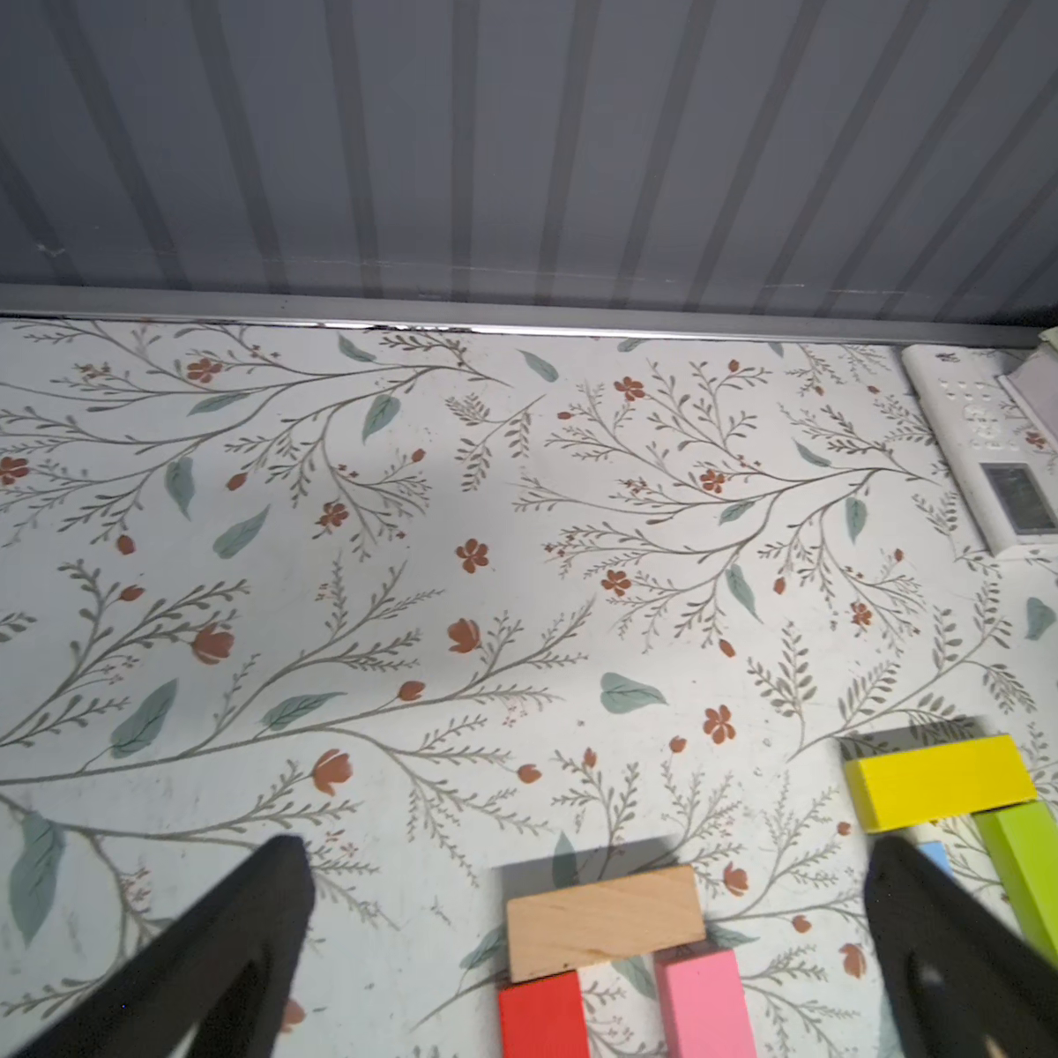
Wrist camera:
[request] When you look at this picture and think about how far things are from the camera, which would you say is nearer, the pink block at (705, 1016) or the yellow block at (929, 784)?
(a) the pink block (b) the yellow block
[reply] a
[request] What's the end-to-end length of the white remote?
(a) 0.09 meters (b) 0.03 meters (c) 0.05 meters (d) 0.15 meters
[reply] d
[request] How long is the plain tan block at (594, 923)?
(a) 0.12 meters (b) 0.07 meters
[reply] b
